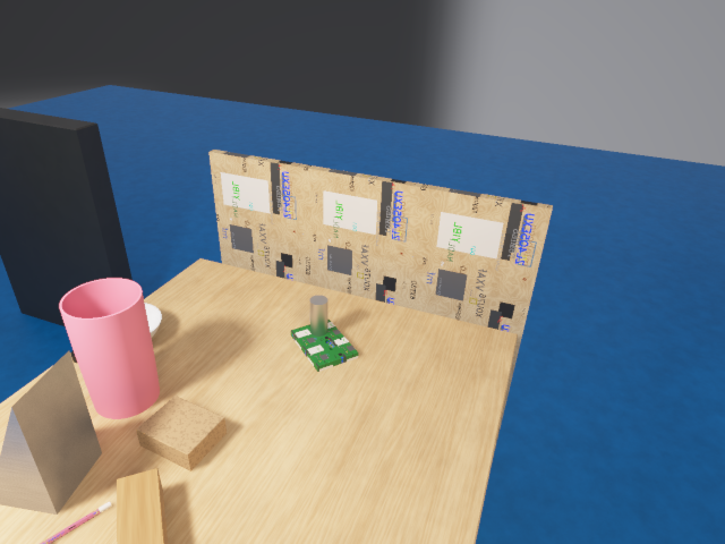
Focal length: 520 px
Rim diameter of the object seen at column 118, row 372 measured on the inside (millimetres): 99
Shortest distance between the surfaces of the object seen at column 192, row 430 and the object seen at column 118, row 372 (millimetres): 43
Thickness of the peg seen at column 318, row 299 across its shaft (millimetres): 33
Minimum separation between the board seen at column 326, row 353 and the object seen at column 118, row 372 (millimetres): 240
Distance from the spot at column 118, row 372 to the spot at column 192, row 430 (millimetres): 134
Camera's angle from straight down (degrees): 59
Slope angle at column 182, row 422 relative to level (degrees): 0
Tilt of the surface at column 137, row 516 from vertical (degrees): 90
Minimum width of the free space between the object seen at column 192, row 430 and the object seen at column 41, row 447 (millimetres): 50
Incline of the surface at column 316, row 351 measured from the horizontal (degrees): 1
